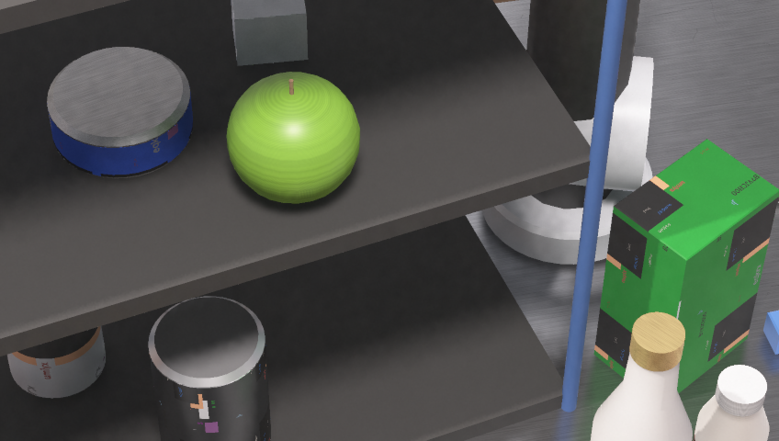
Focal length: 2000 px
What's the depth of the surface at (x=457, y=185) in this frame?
1.2 m
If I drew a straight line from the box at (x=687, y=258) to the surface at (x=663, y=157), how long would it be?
0.3 m
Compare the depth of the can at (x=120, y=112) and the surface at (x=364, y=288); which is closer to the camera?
the can at (x=120, y=112)
